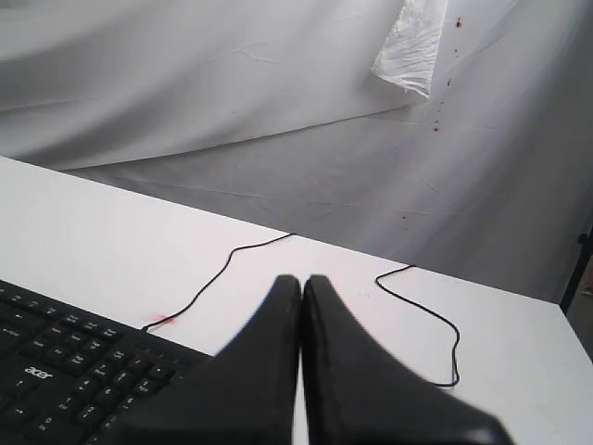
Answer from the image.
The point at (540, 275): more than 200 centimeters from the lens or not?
no
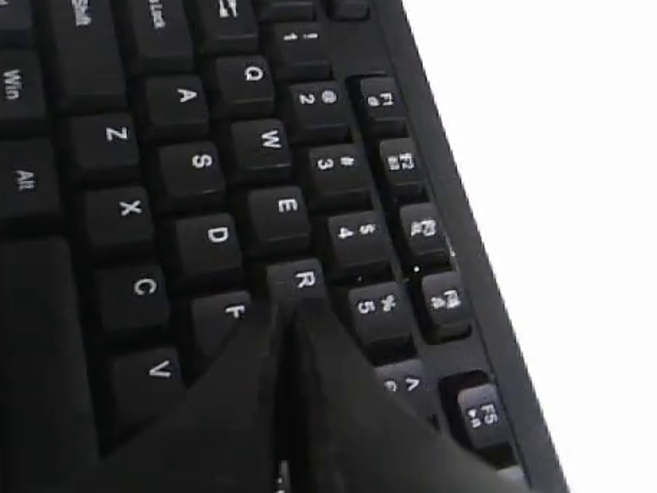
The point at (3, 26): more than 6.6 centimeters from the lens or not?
yes
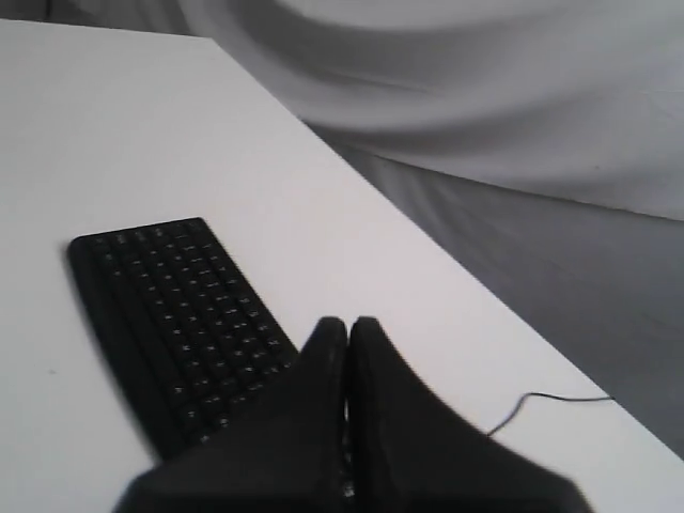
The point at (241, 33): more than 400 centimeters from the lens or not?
no
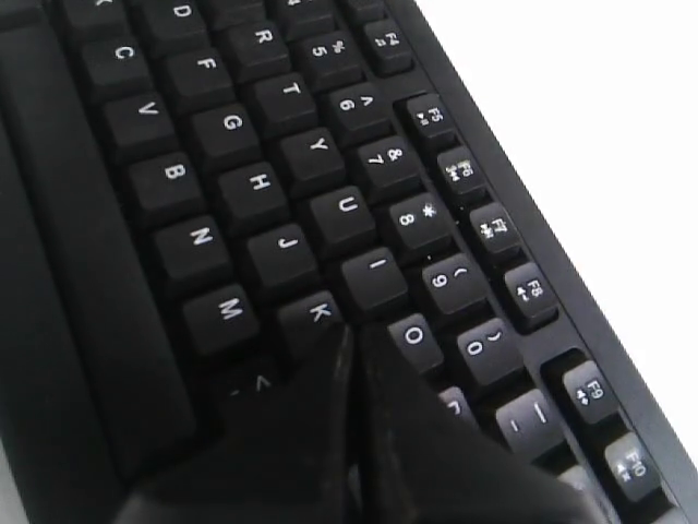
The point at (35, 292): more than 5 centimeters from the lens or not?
yes
